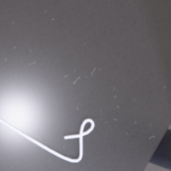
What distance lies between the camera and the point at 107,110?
42.6 cm

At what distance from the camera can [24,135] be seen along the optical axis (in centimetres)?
35.7

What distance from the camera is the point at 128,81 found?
44.8 centimetres

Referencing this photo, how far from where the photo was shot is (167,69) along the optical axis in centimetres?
47.9
